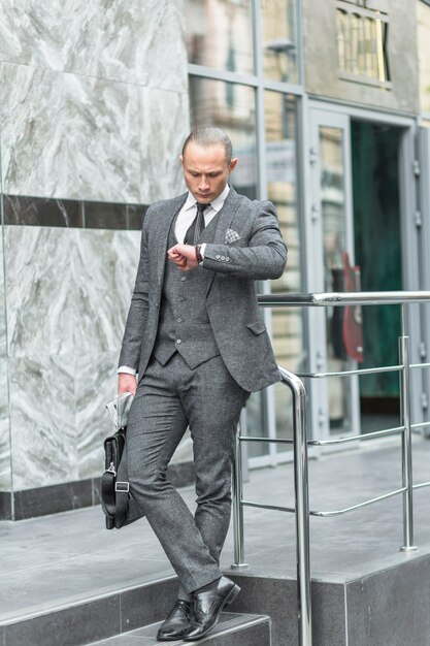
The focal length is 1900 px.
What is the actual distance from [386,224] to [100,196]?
6252mm

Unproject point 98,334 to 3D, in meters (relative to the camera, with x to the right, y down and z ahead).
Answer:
(-0.64, 0.07, 10.41)

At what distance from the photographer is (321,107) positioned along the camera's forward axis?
13615 mm

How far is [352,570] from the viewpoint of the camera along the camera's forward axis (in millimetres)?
7565

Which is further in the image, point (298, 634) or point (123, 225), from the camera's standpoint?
point (123, 225)

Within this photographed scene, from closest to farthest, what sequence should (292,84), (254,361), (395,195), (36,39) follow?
(254,361) → (36,39) → (292,84) → (395,195)

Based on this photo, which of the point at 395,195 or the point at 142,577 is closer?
the point at 142,577

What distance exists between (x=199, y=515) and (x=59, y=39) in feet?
13.2

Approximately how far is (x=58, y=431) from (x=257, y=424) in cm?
294

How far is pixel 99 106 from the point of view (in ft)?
34.3

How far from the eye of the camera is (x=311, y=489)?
1120cm

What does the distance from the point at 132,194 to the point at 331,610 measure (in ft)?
13.4

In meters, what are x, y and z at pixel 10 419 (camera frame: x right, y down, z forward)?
(-1.05, 0.50, 9.76)

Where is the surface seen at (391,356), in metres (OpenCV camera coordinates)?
(1.61, 0.31, 17.29)

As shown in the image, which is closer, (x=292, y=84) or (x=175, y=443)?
(x=175, y=443)

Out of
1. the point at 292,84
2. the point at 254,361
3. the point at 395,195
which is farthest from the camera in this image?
the point at 395,195

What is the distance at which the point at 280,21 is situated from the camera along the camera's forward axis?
13.1m

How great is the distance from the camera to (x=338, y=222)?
13.9 metres

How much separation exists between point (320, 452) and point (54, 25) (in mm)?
4463

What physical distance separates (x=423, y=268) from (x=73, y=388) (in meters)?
5.72

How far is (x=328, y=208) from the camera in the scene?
45.1 feet

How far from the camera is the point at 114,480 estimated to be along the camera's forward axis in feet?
21.6

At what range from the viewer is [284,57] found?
1313 cm
